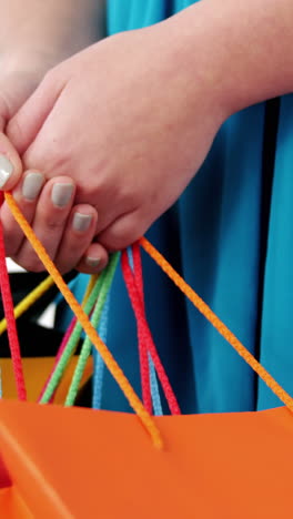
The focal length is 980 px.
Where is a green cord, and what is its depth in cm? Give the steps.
Position in the image: (94, 324)
Opposite edges: (68, 405), (117, 253)
Size in the image = √((117 − 68)² + (405 − 253)²) = 160 px
Physical size ≈ 8.5 cm
Distance = focal length × physical size / size in the image = 980 × 8.5 / 160 = 52.1 cm
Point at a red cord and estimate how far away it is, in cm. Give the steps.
Position in the image: (145, 328)
Opposite edges: (123, 253), (174, 413)
Size in the image = √((174 − 123)² + (413 − 253)²) = 168 px
Physical size ≈ 8.7 cm
Distance = focal length × physical size / size in the image = 980 × 8.7 / 168 = 50.8 cm
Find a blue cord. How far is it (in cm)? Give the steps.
Position in the image: (152, 367)
Opposite edges: (130, 247), (159, 414)
Size in the image = √((159 − 130)² + (414 − 247)²) = 169 px
Physical size ≈ 9.0 cm
Distance = focal length × physical size / size in the image = 980 × 9.0 / 169 = 52.2 cm
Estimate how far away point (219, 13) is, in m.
0.474
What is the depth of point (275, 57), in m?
0.473
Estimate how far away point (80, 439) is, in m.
0.376
